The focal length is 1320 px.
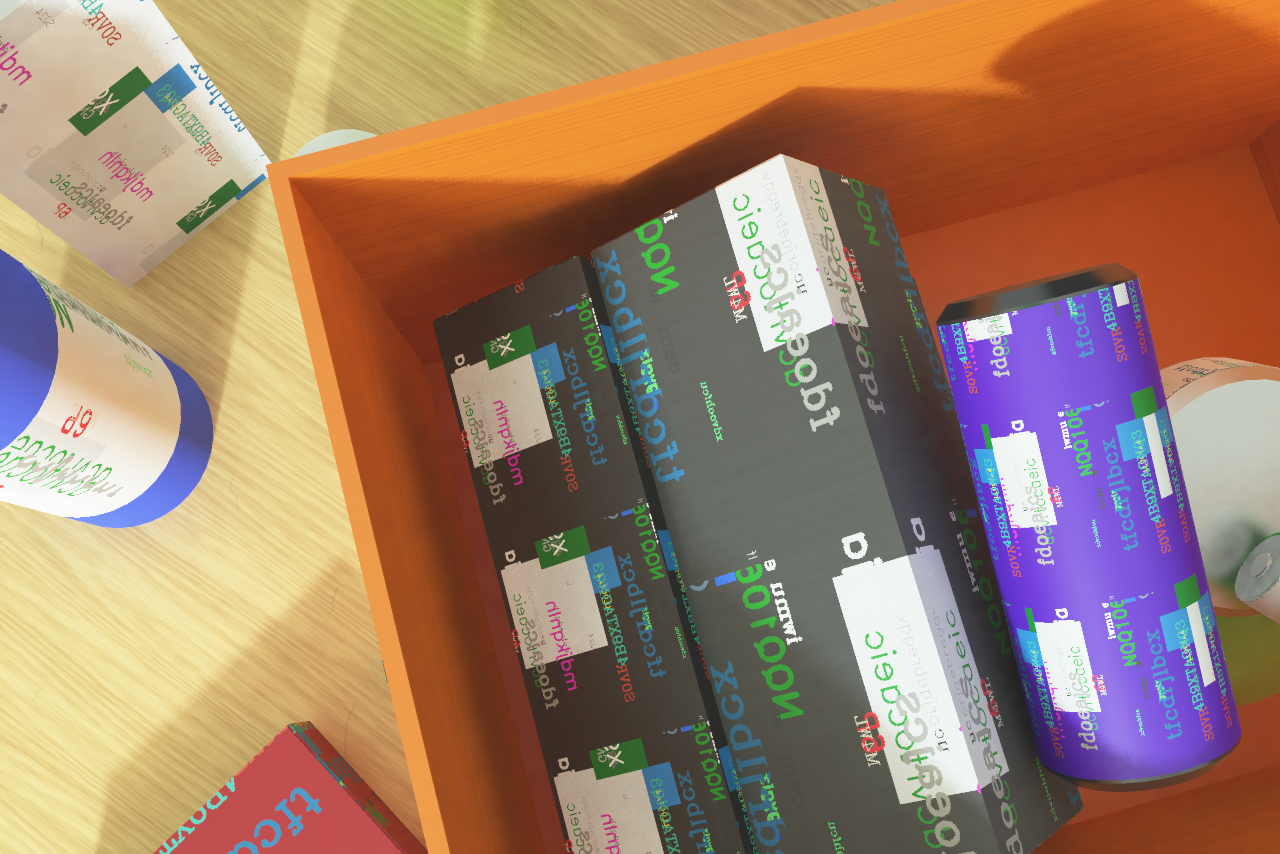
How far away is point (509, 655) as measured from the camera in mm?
538

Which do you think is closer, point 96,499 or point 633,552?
point 633,552

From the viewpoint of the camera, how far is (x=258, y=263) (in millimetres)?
572

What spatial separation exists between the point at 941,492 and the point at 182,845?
31.5 centimetres

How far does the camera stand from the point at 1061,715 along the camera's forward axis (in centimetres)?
34.9

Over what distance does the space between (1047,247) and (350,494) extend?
356 mm

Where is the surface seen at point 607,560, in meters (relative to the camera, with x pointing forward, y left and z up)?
(0.390, 0.010, -0.039)

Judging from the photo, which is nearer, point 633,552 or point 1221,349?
point 633,552

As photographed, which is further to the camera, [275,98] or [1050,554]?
[275,98]

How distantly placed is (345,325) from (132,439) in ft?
0.478

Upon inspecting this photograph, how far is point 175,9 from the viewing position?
59.3 cm

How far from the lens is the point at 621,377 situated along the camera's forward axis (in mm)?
396

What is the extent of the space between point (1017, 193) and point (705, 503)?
9.80 inches

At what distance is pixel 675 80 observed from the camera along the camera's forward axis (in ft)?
1.161

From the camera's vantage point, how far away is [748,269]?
1.228 ft

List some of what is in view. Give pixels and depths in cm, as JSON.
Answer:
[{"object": "can", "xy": [1091, 529], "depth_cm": 33.4}]

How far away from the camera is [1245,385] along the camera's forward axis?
428 mm

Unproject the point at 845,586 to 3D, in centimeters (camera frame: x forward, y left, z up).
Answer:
(35.8, -5.6, -4.3)
